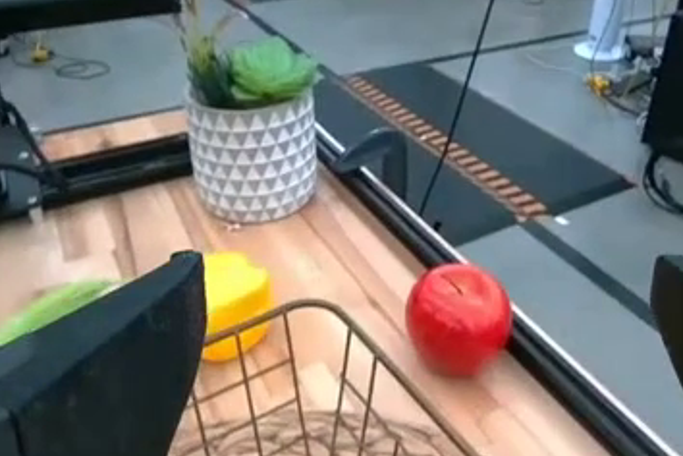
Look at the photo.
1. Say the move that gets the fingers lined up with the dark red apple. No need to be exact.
right by 0.05 m / down by 0.20 m
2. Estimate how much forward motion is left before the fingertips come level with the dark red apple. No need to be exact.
0.29 m
